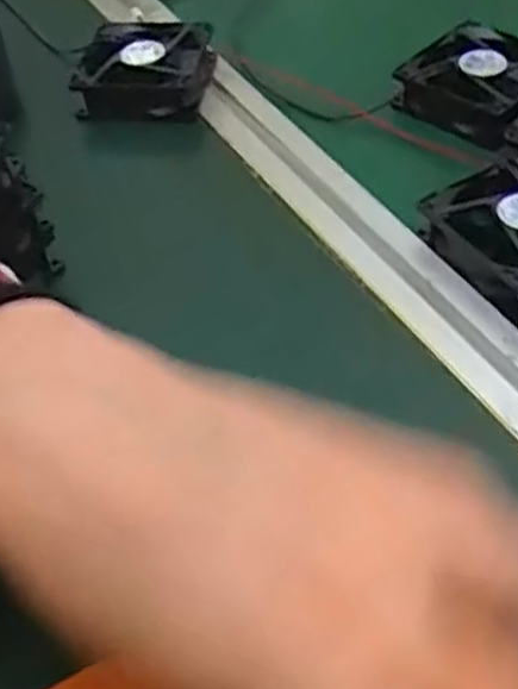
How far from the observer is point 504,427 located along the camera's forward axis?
1.216 ft

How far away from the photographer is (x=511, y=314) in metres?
0.415

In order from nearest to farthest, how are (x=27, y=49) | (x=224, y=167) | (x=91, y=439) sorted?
(x=91, y=439)
(x=224, y=167)
(x=27, y=49)

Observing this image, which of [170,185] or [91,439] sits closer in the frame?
[91,439]

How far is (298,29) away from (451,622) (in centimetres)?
53.4

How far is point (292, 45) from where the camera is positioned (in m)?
0.629

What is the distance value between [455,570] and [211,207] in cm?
36.6

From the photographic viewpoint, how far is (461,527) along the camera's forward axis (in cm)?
19.8

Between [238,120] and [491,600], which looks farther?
[238,120]

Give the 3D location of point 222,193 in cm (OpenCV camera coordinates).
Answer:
(-2.2, -9.1, 52.2)

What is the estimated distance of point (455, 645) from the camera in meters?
0.191

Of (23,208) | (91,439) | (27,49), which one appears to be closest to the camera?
(91,439)

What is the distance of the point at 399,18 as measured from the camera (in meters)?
0.662

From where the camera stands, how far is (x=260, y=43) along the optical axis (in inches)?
24.22

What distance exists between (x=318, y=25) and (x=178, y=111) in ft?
0.499

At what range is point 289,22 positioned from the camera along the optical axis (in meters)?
0.634

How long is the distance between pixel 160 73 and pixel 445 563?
1.478ft

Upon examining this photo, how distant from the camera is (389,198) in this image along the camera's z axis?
587 mm

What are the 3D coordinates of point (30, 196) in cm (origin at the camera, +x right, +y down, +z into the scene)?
(-11.3, -7.3, 43.1)

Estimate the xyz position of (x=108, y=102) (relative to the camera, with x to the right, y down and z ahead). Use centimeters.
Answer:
(-9.6, -15.4, 55.9)

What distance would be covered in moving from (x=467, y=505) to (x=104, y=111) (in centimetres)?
43.0

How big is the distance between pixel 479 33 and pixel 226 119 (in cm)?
17.2
